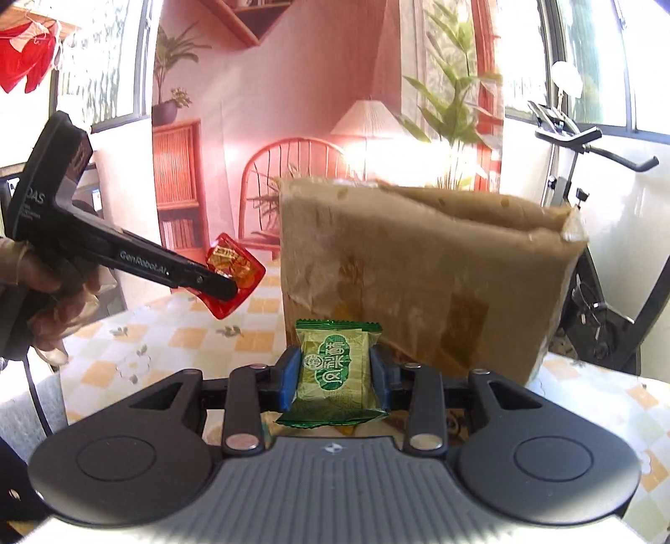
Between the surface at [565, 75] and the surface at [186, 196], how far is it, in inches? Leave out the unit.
72.2
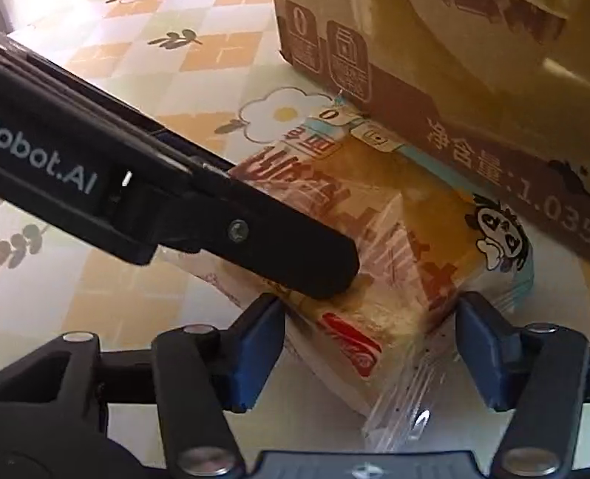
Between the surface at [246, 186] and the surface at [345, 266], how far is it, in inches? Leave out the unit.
1.2
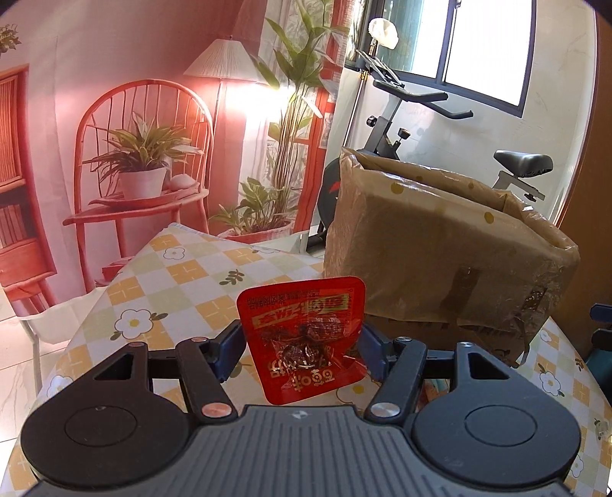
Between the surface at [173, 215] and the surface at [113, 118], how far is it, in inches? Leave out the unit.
13.9
